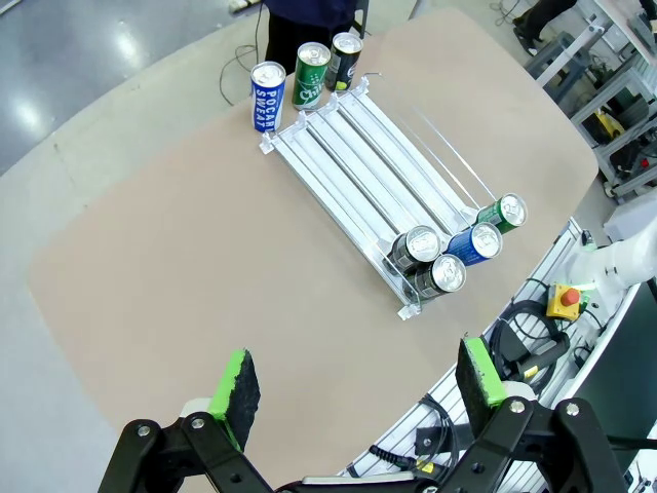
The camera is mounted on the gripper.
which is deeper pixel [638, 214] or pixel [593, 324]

pixel [638, 214]

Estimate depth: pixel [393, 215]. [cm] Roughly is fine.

62 centimeters

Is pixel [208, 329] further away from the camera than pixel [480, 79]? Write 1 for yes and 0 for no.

0

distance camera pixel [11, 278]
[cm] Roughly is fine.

122 centimeters

